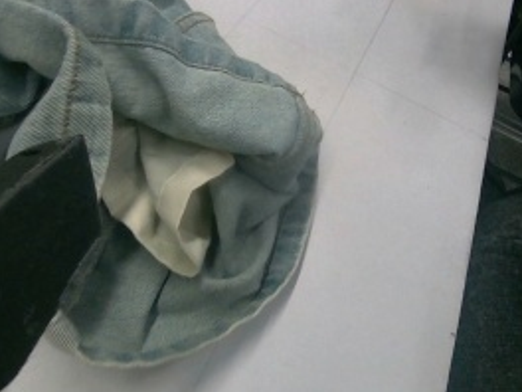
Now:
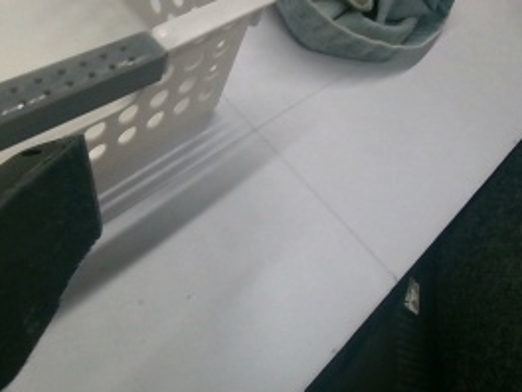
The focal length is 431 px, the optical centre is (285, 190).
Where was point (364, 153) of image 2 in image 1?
out of view
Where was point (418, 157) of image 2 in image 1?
out of view
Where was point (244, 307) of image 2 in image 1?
out of view
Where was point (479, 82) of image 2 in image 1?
[384, 254]
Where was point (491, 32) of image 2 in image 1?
[376, 154]
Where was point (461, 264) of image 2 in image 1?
out of view
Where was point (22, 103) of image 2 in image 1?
out of view
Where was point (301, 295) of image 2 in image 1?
out of view
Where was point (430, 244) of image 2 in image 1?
out of view
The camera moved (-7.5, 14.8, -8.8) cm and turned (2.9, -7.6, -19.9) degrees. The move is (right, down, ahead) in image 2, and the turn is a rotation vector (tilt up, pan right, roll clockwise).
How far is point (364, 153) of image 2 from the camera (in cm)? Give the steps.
Same point in image 1: out of view, so can't triangulate
Depth ~ 24.6 cm
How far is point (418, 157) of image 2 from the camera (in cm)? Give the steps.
Same point in image 1: out of view, so can't triangulate
Depth ~ 25.7 cm
